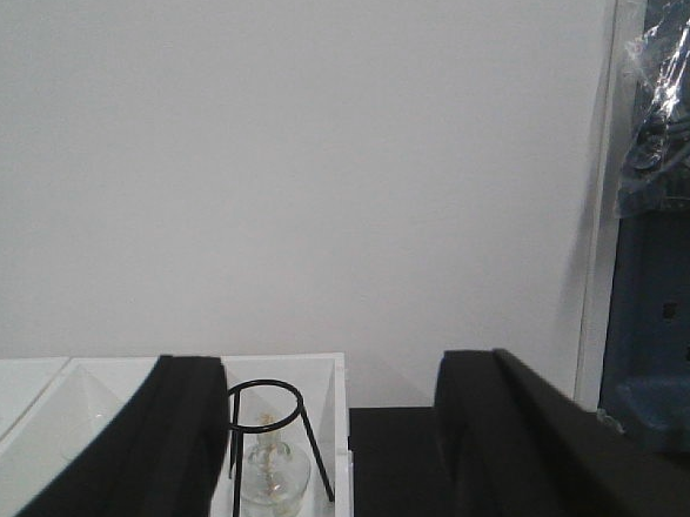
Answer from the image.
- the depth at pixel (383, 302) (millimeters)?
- 709 millimeters
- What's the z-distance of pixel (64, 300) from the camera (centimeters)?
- 70.8 centimeters
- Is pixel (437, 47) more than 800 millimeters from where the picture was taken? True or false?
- false
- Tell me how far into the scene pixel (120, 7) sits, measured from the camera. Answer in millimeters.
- 598 millimeters
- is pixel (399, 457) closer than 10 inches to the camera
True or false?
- false
